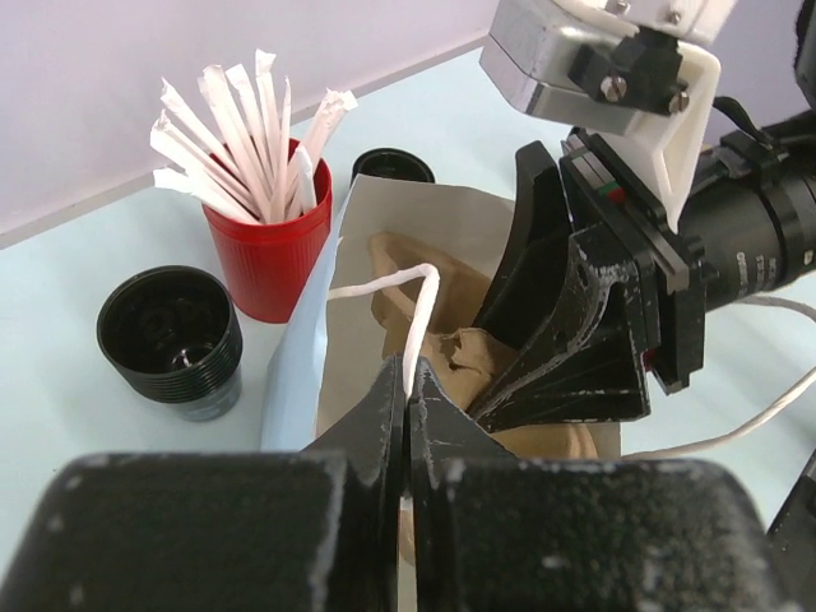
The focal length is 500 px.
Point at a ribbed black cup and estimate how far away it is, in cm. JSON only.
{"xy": [168, 330], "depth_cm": 40.5}
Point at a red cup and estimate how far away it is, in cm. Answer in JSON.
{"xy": [268, 260], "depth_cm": 41.6}
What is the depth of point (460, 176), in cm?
65.6
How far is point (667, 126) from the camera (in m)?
0.135
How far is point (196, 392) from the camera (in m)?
0.361
